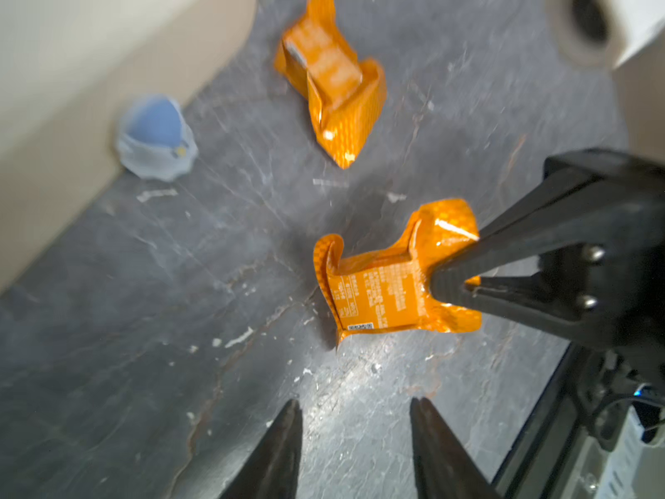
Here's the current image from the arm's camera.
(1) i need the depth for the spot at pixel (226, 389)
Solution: 135 mm
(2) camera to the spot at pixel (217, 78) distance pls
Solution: 158 mm
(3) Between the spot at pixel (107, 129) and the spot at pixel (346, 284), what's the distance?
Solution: 108 mm
